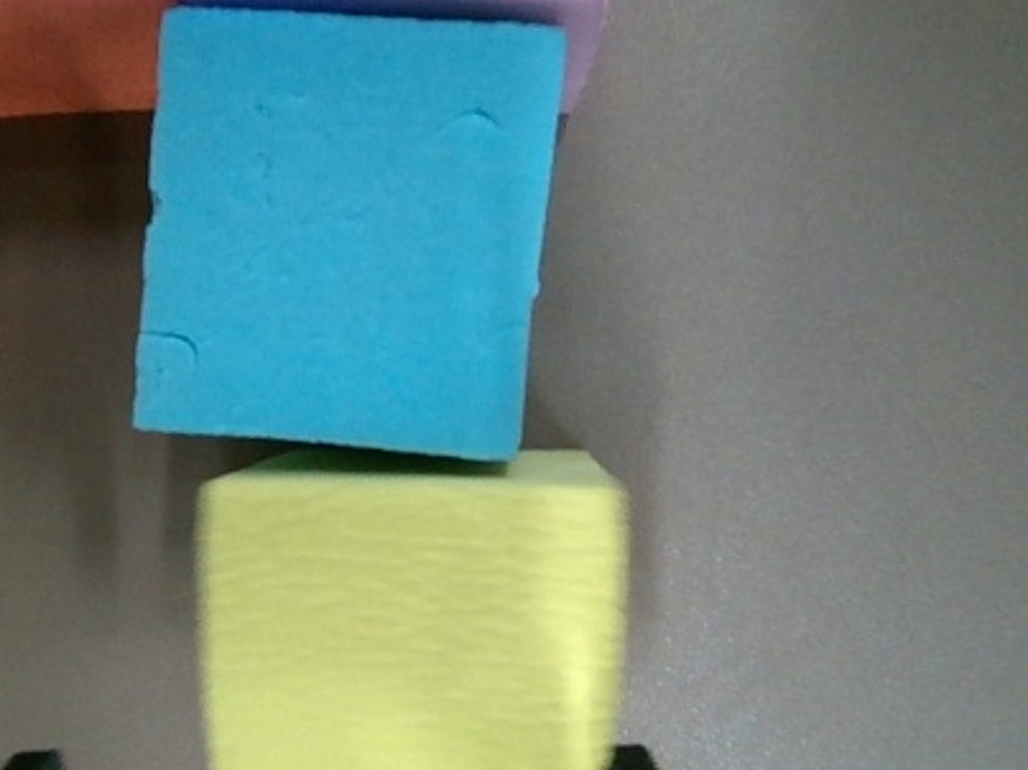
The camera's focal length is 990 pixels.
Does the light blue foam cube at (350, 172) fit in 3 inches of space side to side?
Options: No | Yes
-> Yes
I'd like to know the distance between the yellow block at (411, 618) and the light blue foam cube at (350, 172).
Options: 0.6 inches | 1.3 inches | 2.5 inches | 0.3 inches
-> 2.5 inches
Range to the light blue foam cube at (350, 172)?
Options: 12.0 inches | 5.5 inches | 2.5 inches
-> 5.5 inches
